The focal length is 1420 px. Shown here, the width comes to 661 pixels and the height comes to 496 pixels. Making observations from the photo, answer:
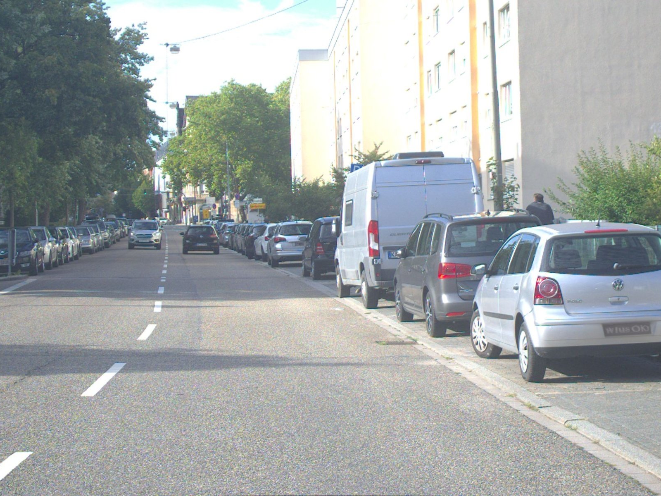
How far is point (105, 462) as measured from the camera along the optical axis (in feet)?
29.2

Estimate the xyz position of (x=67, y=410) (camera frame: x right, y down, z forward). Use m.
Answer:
(-2.11, 1.30, 11.38)

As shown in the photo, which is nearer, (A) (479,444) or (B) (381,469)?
(B) (381,469)

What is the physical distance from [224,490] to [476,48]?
55392 mm

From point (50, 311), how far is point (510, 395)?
41.1 feet

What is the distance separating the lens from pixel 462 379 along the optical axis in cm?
1382

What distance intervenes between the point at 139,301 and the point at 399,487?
60.4 feet

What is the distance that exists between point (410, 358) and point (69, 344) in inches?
167

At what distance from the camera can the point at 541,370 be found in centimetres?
1295

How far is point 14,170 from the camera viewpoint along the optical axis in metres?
69.5

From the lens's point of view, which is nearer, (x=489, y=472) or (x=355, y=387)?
(x=489, y=472)

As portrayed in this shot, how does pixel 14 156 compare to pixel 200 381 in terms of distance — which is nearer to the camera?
pixel 200 381

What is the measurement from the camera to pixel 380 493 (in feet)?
26.5

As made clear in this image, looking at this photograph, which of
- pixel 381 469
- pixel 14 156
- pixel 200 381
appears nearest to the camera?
pixel 381 469

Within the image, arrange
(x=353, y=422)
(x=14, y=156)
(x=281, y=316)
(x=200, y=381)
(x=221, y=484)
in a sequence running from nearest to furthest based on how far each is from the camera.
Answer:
(x=221, y=484)
(x=353, y=422)
(x=200, y=381)
(x=281, y=316)
(x=14, y=156)

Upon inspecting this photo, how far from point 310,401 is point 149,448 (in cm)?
282

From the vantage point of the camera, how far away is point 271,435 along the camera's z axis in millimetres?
10158

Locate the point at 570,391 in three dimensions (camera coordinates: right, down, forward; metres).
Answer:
(2.17, 1.28, 12.79)

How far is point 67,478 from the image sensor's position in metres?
8.46

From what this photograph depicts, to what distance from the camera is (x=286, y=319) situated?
2218 centimetres

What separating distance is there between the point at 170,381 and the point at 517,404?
343cm

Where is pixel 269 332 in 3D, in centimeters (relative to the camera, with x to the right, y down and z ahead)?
(-84, 116, 1947)

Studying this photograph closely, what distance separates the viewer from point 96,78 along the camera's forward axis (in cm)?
5347
